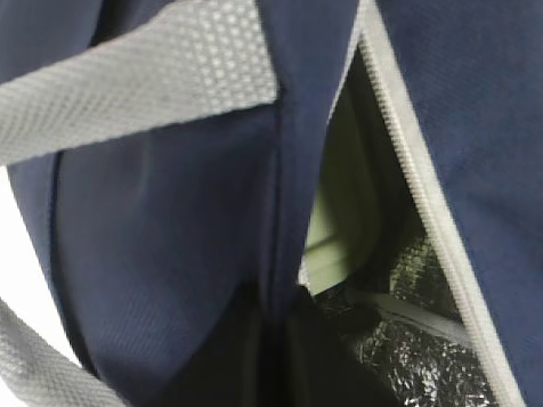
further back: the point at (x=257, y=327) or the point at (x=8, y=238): point at (x=8, y=238)
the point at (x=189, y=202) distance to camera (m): 0.12
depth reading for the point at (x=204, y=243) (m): 0.12
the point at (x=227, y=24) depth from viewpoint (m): 0.09
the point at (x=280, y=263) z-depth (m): 0.11
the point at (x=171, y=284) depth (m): 0.13
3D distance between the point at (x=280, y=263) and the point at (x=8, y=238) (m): 0.23
